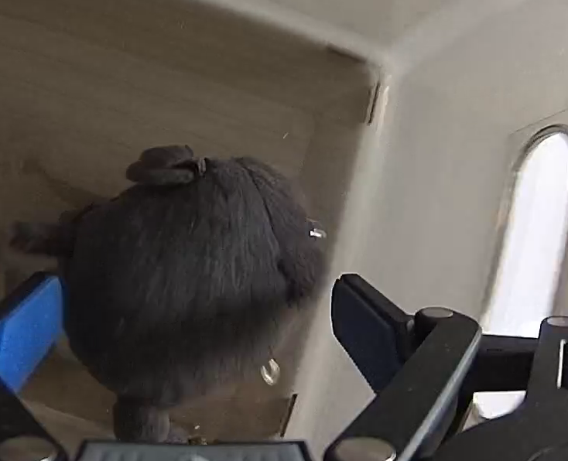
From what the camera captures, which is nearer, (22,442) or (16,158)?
(22,442)

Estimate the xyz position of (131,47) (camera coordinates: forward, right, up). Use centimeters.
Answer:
(22.7, -6.3, 7.6)

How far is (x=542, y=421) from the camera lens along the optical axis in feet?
0.215

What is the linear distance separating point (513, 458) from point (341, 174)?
0.196 metres

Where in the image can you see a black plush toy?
(193, 277)

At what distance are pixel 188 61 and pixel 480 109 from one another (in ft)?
0.468

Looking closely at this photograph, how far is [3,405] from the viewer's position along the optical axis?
0.064 m

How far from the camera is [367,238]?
0.818 ft

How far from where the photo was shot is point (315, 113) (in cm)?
24.9

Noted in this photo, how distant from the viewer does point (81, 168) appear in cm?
21.9

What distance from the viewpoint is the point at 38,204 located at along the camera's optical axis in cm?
21.3

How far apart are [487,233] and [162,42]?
17.6cm

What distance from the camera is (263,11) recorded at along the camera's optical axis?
9.60 inches

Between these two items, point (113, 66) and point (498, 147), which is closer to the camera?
point (113, 66)

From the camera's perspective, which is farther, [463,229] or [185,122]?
[463,229]

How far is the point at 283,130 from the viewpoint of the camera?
0.244 metres

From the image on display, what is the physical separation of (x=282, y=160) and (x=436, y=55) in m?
0.092

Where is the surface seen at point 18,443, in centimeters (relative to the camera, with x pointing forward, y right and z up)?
(5.8, -2.9, -2.5)
